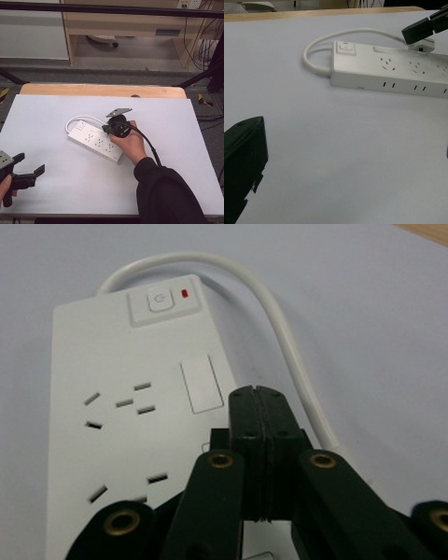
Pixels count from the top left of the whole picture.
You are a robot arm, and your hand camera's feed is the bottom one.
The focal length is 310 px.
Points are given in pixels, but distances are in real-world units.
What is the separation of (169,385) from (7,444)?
9.3 centimetres

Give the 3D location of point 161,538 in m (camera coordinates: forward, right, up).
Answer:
(0.056, -0.011, -0.027)

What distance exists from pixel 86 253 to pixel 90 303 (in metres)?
0.096

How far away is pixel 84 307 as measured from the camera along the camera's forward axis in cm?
17.0

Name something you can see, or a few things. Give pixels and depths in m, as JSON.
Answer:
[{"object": "white power strip", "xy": [134, 398], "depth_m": 0.136}, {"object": "switch", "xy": [162, 297], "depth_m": 0.165}]

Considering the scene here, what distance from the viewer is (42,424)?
0.527ft

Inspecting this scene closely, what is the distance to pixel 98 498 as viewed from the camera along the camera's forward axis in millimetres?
115

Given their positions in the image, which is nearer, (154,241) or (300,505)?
(300,505)

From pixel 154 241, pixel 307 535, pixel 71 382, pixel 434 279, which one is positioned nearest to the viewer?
pixel 307 535

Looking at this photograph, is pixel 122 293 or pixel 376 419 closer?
pixel 376 419

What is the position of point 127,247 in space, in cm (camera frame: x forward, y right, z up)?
(23.9, -7.5, 11.4)

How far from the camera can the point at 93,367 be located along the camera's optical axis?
0.147 metres

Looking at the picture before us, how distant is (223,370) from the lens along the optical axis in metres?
0.141

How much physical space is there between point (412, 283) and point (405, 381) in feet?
0.267

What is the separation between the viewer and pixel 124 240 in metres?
0.245

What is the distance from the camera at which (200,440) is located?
12.4cm

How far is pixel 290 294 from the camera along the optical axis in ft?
0.656

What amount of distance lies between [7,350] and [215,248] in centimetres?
15.8
